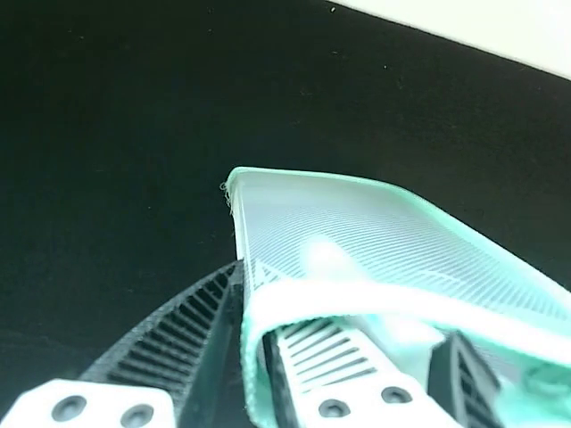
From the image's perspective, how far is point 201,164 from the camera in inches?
10.92

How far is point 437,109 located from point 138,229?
23.4 centimetres

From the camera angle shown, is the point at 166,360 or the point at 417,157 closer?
the point at 166,360

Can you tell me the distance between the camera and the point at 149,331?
0.101 metres

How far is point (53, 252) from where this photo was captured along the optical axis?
25.7cm

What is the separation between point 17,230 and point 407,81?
0.290 metres

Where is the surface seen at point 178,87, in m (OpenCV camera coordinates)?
(-0.075, -0.086, 0.284)

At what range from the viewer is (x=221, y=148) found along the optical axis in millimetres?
281

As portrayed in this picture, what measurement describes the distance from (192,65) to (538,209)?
277 millimetres

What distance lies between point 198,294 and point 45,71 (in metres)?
0.239

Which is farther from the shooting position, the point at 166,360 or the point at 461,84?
the point at 461,84

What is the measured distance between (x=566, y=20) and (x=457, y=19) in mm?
92

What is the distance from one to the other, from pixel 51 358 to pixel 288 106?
225mm

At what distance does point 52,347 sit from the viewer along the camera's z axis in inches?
9.77

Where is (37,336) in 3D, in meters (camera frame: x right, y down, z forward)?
(-0.152, 0.078, 0.248)

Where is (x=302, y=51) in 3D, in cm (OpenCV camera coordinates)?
(1.3, -11.9, 30.1)

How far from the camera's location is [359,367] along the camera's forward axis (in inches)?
3.52

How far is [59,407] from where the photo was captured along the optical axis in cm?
7.1

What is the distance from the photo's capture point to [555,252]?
0.983ft

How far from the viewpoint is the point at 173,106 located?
28.2 cm
